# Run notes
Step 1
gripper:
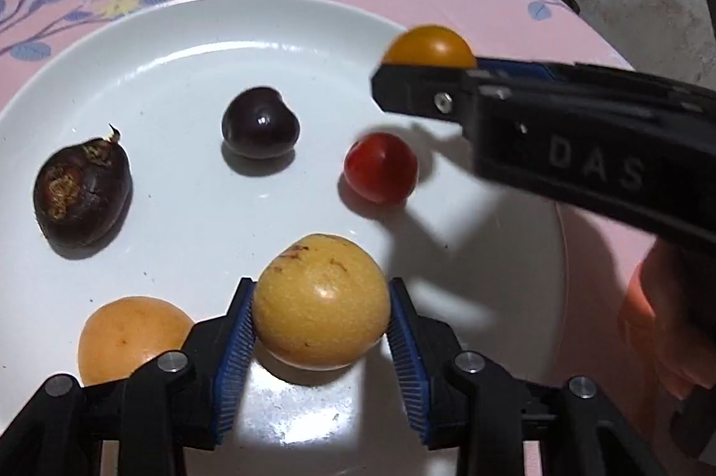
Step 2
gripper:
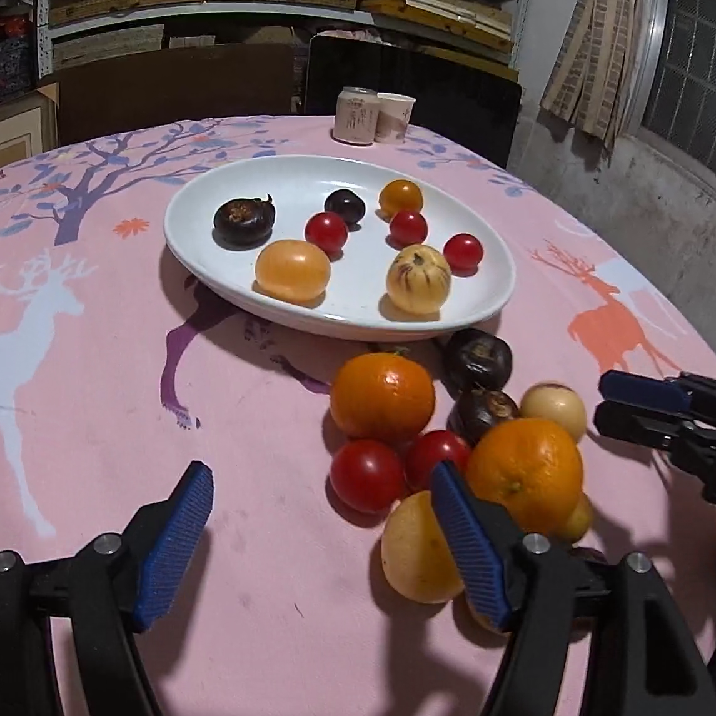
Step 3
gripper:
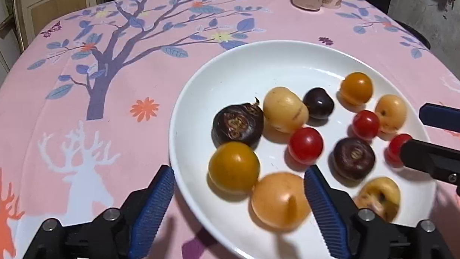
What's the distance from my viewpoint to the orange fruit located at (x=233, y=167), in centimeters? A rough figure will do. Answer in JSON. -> {"value_cm": 15}
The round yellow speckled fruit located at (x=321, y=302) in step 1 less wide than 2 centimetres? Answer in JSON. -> {"value": false}
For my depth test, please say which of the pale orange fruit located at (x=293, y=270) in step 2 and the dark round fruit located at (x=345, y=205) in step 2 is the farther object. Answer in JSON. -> {"value": "dark round fruit"}
